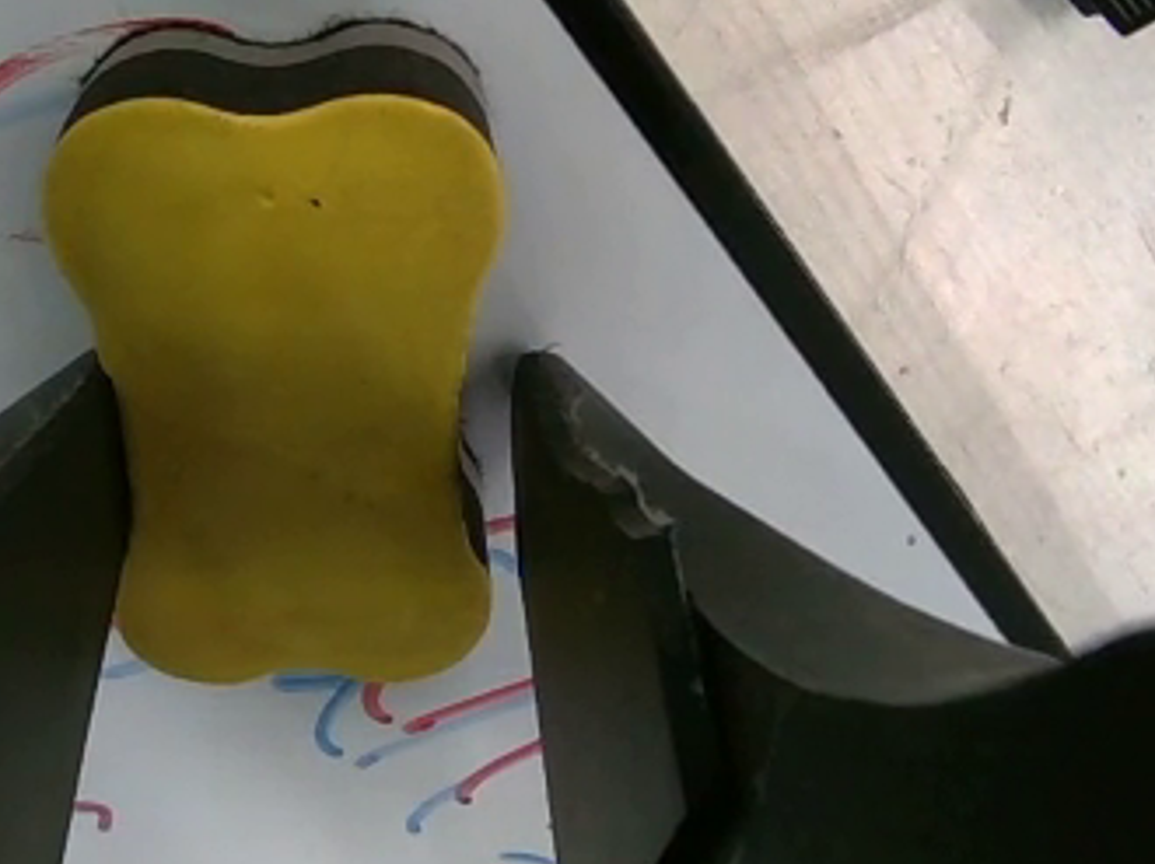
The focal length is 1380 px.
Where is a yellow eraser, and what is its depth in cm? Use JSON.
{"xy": [274, 215], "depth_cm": 12.8}
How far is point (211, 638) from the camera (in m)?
0.152
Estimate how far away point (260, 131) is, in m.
0.123
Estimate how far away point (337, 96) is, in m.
0.124
